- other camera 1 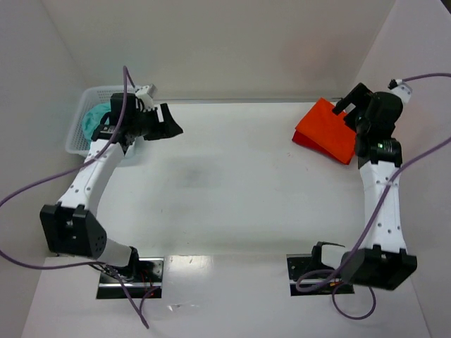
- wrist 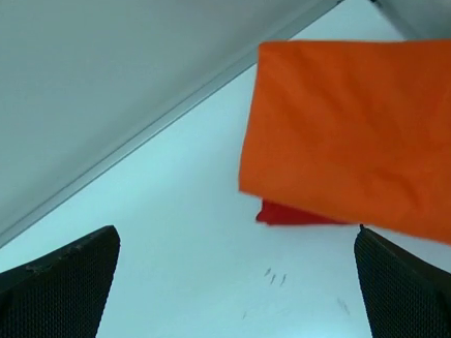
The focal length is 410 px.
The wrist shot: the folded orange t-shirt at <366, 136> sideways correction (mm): 121 right
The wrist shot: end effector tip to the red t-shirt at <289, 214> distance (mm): 330
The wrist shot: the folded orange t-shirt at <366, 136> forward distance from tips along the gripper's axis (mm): 221
